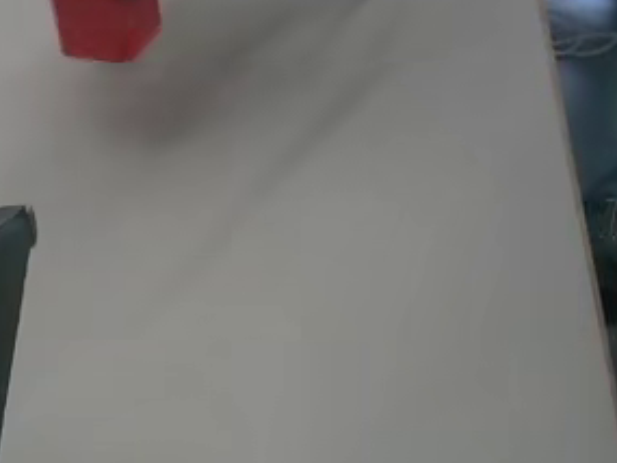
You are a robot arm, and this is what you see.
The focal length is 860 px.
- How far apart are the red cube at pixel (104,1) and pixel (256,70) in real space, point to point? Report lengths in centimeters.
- ~7.3 cm
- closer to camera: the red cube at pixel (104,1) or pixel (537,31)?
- the red cube at pixel (104,1)
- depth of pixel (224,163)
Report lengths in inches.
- ~13.0 in
